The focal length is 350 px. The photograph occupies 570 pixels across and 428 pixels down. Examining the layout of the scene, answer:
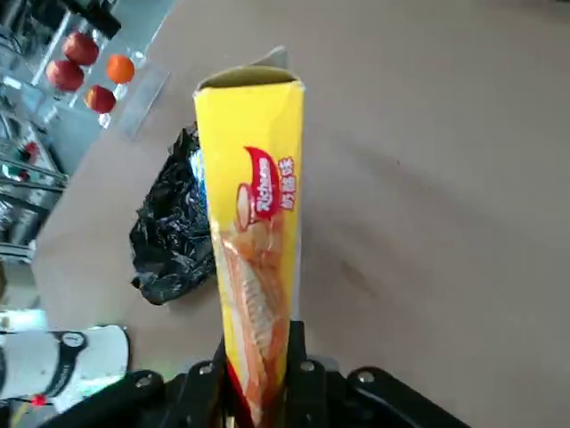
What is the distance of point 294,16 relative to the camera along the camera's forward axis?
763mm

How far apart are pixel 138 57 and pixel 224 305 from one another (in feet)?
3.487

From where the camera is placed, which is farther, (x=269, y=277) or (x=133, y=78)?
(x=133, y=78)

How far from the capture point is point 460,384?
0.426 m

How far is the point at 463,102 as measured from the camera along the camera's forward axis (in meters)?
0.512

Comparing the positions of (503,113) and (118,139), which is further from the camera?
(118,139)

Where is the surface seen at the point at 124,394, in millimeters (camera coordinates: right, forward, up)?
(-46, 98, -51)

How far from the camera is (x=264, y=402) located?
106 millimetres

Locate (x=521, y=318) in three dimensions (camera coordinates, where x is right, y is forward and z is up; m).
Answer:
(0.282, 0.410, -0.124)

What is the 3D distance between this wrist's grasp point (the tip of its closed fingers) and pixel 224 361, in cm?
4.1

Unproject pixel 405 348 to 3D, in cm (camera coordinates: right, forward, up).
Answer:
(16.4, 47.1, -18.2)

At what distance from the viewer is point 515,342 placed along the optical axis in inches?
16.03

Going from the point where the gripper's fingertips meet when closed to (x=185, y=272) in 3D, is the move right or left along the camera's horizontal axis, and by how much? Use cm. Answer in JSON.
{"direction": "left", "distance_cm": 19.1}

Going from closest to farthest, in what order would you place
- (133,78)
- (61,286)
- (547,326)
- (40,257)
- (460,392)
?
1. (547,326)
2. (460,392)
3. (133,78)
4. (61,286)
5. (40,257)

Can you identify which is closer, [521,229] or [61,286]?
[521,229]

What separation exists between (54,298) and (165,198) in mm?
534

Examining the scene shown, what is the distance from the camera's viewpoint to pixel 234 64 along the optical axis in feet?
2.730

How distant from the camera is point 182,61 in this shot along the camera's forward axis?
38.03 inches

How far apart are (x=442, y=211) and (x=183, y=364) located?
21.89 inches

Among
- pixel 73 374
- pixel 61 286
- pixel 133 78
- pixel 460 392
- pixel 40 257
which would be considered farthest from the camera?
pixel 40 257

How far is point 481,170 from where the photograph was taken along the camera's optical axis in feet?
1.558

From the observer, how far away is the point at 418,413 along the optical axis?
0.282 ft

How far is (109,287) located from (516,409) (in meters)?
0.870

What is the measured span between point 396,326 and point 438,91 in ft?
1.196

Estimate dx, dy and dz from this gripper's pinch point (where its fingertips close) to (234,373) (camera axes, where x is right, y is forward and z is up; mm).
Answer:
(-8, -48, 5)

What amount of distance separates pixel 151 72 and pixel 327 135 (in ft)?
2.068

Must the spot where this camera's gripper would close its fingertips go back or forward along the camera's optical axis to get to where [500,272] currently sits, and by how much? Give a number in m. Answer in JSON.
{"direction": "forward", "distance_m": 0.277}
